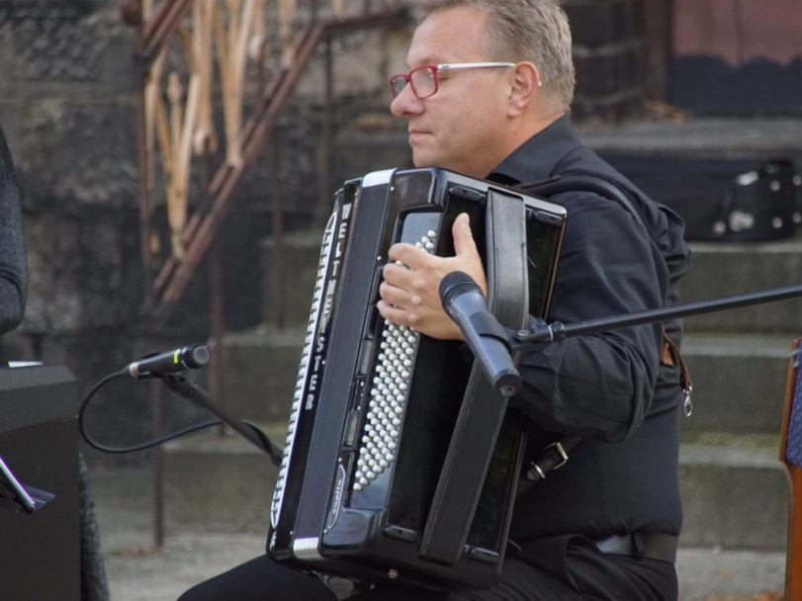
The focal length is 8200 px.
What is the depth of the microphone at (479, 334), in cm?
975.0
